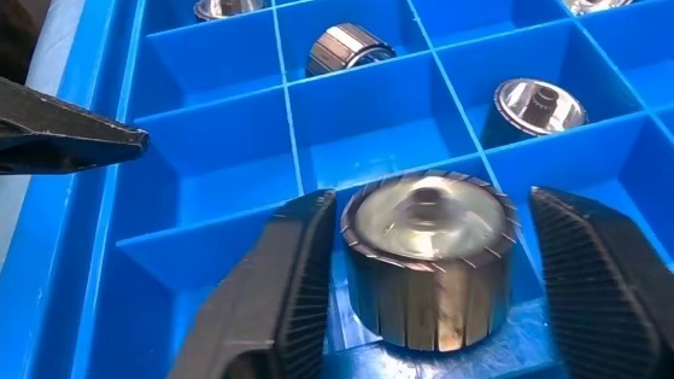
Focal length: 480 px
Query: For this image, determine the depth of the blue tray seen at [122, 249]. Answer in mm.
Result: 124 mm
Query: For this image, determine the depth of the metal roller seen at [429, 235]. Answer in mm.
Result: 89 mm
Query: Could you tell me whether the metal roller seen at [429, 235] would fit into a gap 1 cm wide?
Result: no
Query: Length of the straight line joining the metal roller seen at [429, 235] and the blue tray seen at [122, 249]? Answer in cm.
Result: 8.5 cm
